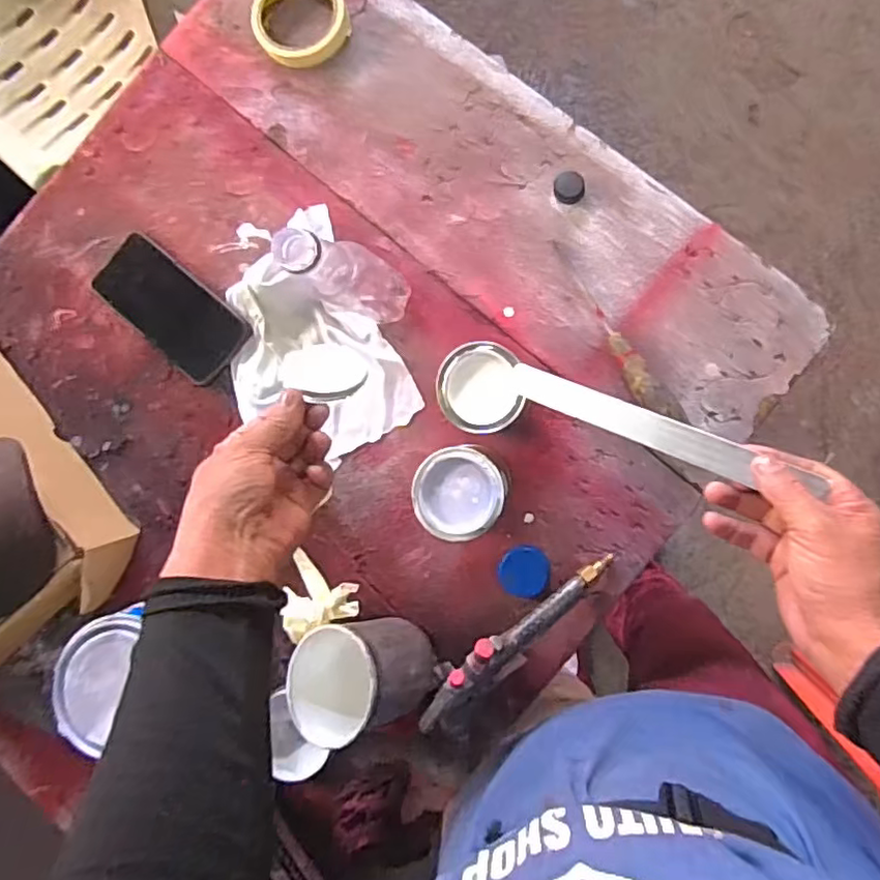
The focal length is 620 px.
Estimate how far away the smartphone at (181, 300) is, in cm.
61.7
